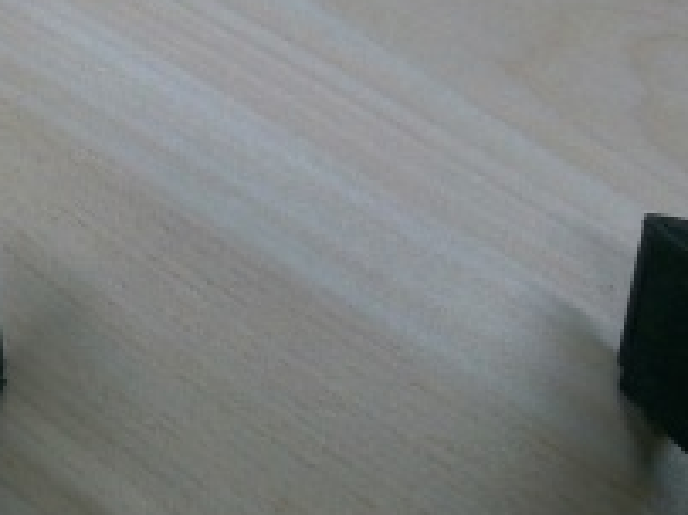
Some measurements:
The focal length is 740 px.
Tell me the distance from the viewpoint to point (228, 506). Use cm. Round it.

Close to 10 centimeters.

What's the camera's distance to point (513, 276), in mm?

It's 114 millimeters away.

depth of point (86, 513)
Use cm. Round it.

Depth: 9 centimeters.

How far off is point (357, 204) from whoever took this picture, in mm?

Somewhere near 116 millimeters.

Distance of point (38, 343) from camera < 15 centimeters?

Yes

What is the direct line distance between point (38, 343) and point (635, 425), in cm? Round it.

My estimate is 8 centimeters.

